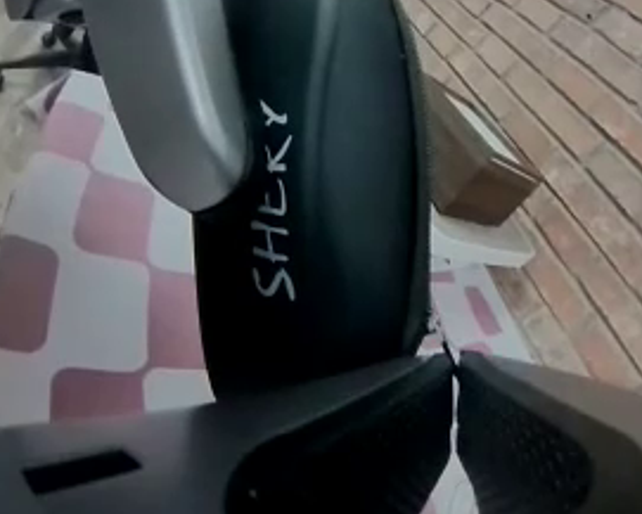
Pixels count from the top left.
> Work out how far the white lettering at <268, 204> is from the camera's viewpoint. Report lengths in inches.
The depth of the white lettering at <268, 204> is 4.4 inches.
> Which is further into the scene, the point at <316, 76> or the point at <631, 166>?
Ranking the point at <316, 76> and the point at <631, 166> by depth, the farther comes out as the point at <631, 166>.
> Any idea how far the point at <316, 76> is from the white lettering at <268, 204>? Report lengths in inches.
The actual distance between the point at <316, 76> and the white lettering at <268, 204> is close to 1.6 inches.
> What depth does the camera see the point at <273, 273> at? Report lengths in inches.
From where the picture was taken, the point at <273, 273> is about 4.5 inches away.
